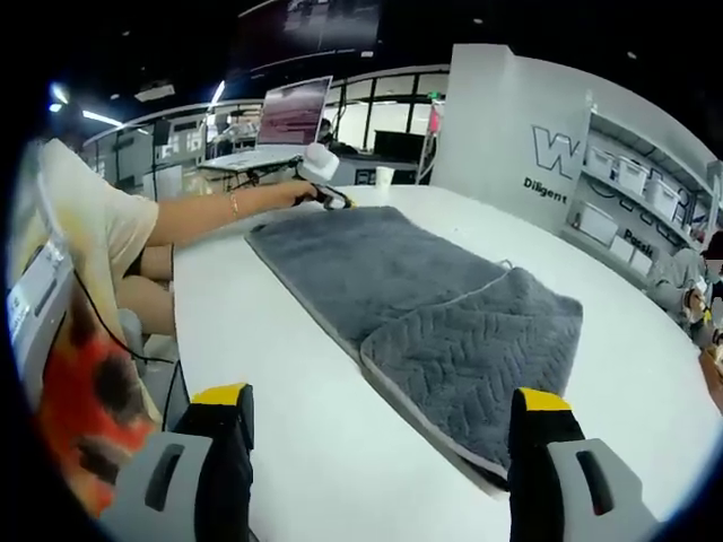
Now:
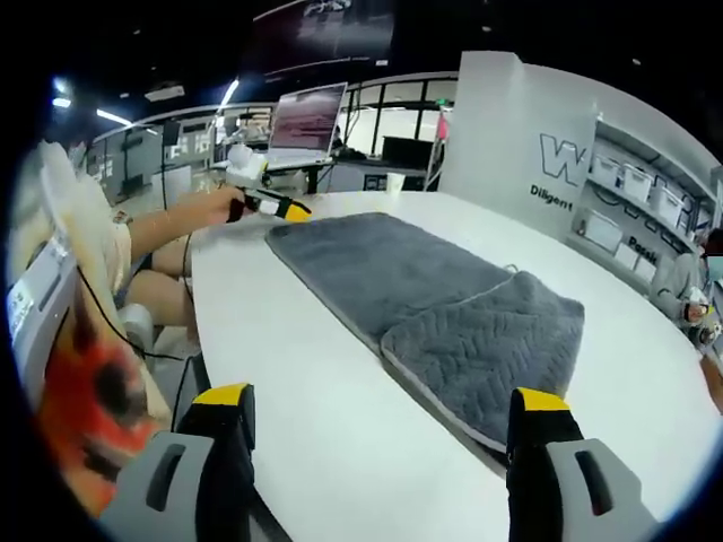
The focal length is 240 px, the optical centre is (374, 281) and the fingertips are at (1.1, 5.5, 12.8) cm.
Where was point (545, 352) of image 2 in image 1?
[539, 357]
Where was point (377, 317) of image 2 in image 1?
[359, 321]
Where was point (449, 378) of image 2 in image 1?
[433, 388]
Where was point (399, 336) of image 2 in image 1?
[380, 341]
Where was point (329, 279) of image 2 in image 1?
[309, 279]
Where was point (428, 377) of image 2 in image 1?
[411, 386]
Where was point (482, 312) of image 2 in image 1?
[472, 312]
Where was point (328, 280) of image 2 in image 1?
[308, 280]
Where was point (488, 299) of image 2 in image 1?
[479, 298]
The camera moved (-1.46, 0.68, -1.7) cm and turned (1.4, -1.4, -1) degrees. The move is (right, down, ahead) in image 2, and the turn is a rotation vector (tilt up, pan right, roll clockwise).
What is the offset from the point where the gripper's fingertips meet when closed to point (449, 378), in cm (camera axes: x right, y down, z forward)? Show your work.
Same point in image 1: (433, 388)
Lens distortion: small
Without the rotation = (433, 388) rotated by (-1.4, 1.4, 1) degrees = (438, 397)
Parallax in y = 397 - 378 = 19 px
Pixels from centre = 397 - 281 = 116 px
Depth = (focal length × move down - pixels from centre × move ahead) / parallax = (240 × 0.68 - 116 × (-1.7)) / 19 = (163.2 - (-197.2)) / 19 = 360.4 / 19 = 19.0 cm
Right of the camera ≈ 6.5 cm
Down from the camera ≈ 8.4 cm
From the fingertips = (right, down, depth) - fingertips = (6.5, 8.4, 19.0) - (1.1, 5.5, 12.8) = (5.4, 2.9, 6.2) cm
Between the fingers? no
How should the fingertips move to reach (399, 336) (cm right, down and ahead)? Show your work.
Same point in image 1: (380, 341)
Lens distortion: small
Without the rotation = (380, 341) rotated by (-1.4, 1.4, 1) degrees = (385, 347)
Parallax in x = 385 - 399 = -14 px
Pixels from centre = 385 - 374 = 11 px
Depth = (focal length × move right - pixels from centre × move ahead) / parallax = (240 × (-1.46) - 11 × (-1.7)) / (-14) = (-350.4 - (-18.7)) / (-14) = -331.7 / (-14) = 23.7 cm
Right of the camera = (x - centre x) × depth / focal length = (399 - 374) × 23.7 / 240 = 2.5 cm
Down from the camera = (y - centre y) × depth / focal length = (336 - 281) × 23.7 / 240 = 5.4 cm
From the fingertips = (right, down, depth) - fingertips = (2.5, 5.4, 23.7) - (1.1, 5.5, 12.8) = (1.4, -0.1, 10.9) cm
Between the fingers? no
